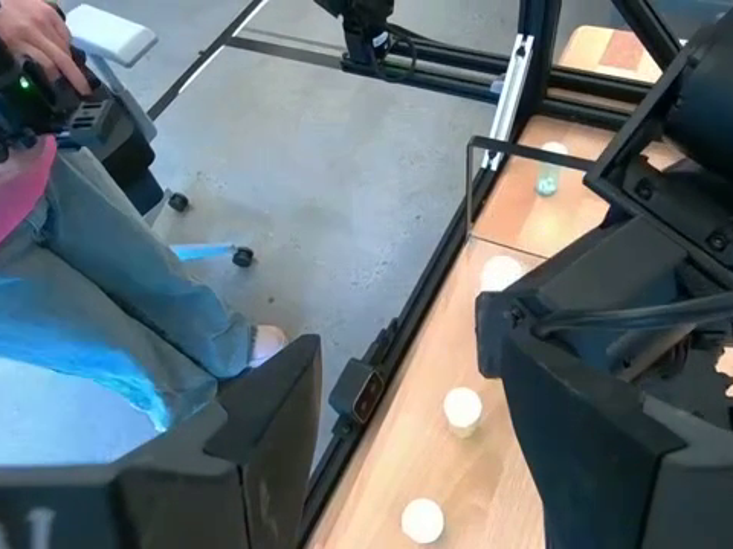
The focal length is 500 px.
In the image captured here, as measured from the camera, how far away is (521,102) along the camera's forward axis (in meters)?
0.603

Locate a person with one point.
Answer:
(23,199)

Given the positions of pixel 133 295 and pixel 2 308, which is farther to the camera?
pixel 133 295

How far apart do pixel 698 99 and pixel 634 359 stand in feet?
0.304

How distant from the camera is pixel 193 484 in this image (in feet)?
0.151

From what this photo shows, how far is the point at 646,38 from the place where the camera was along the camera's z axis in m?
0.488

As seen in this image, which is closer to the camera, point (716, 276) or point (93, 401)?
point (716, 276)

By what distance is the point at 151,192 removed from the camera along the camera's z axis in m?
1.179

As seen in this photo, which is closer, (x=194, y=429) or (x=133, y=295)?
(x=194, y=429)

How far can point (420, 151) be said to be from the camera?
1.855 m

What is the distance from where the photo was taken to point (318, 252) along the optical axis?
169.2cm

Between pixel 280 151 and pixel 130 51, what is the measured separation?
965mm

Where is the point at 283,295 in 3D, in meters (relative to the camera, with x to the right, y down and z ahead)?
(-0.273, 0.067, 1.623)

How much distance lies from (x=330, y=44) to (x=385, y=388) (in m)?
2.207

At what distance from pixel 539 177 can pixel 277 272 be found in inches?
47.84

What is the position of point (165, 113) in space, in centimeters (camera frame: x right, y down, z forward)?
(-92.7, -74.5, 226.6)

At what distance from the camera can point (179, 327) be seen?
111.6cm

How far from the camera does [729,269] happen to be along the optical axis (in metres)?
0.166
